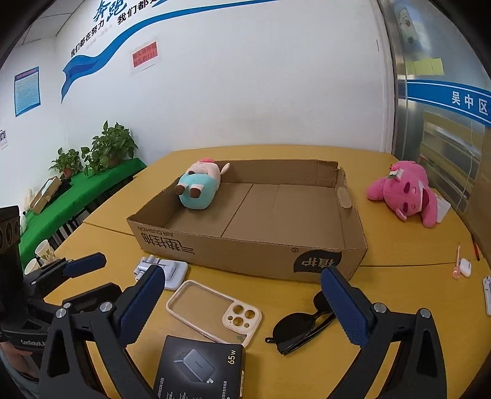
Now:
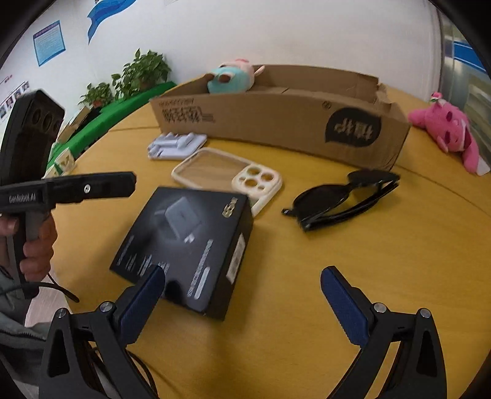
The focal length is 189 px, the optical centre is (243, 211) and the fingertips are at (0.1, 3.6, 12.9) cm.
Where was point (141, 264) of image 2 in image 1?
[179, 398]
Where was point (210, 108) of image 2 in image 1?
[189, 243]
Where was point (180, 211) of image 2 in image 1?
[195, 361]
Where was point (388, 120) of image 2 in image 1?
[347, 252]
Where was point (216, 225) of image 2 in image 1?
[225, 370]
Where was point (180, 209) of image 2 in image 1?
[195, 360]
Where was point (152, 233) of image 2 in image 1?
[179, 376]
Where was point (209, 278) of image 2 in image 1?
out of view
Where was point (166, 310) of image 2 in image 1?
out of view
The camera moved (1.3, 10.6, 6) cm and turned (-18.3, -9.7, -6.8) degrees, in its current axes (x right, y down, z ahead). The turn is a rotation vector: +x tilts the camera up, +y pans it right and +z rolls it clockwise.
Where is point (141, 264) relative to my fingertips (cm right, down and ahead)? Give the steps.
Same point in image 1: (179, 398)
Lens distortion: too large to triangulate
Depth ≈ 12.7 cm
Right of the camera ≈ -8.0 cm
Down from the camera ≈ 4.1 cm
Offset = (right, down, depth) - fingertips = (-8.0, 4.1, 12.7) - (0.1, 3.6, 12.9) = (-8.1, 0.5, -0.2) cm
Between the fingers? no
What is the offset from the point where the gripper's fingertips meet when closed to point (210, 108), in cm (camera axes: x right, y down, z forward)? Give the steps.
Same point in image 1: (189, 243)
Lens distortion: too large to triangulate
Depth ≈ 25.8 cm
Right of the camera ≈ -5.2 cm
Down from the camera ≈ -16.1 cm
Offset = (right, down, depth) - fingertips = (-5.2, -16.1, 25.8) - (0.1, 3.6, 12.9) = (-5.3, -19.7, 12.9) cm
Between the fingers? no
